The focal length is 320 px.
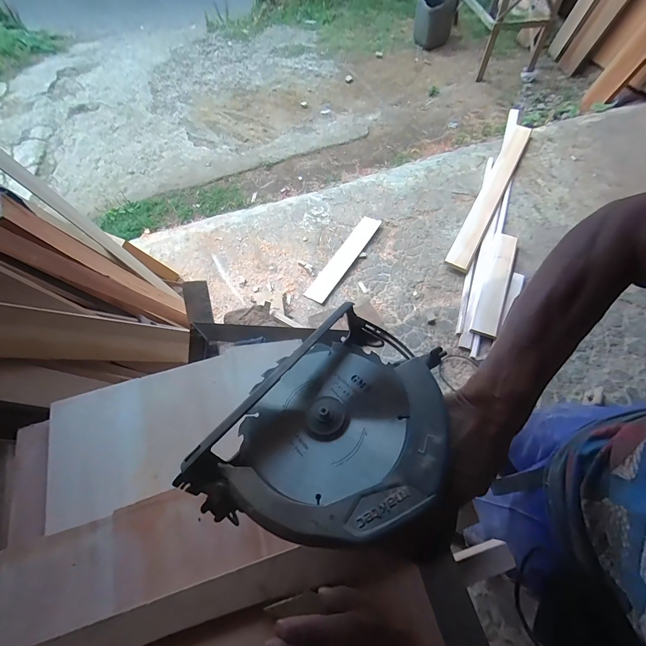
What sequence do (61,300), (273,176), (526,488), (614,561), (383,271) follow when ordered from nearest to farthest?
1. (614,561)
2. (526,488)
3. (61,300)
4. (383,271)
5. (273,176)

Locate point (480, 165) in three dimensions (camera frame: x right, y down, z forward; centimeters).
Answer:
(95.1, -95.4, 196.6)

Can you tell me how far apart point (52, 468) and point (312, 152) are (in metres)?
2.137

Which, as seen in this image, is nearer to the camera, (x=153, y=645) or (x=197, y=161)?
(x=153, y=645)

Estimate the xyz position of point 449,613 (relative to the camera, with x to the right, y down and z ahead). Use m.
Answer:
(0.158, 0.363, 0.406)

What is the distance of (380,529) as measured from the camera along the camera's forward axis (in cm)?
24.5

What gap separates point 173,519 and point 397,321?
1.234m

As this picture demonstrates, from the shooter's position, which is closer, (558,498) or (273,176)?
(558,498)

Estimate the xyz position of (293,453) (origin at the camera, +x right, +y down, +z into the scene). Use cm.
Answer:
(-2.8, 12.2, 30.2)

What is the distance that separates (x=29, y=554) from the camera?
1.374 ft

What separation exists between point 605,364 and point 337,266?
1251 millimetres

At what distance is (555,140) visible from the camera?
2.110 m

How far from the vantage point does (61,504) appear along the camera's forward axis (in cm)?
49.6

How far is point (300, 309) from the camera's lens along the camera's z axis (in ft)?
5.081

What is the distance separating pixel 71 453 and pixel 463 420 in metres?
0.604

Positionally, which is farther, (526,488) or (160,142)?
(160,142)

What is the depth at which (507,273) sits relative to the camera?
1.583 m

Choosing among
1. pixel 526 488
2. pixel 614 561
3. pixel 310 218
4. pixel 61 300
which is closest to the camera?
pixel 614 561

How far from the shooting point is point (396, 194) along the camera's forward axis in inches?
73.23

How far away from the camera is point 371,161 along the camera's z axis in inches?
84.13

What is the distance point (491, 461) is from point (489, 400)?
0.056 meters

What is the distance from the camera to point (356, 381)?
1.113 feet

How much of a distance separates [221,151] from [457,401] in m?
2.463
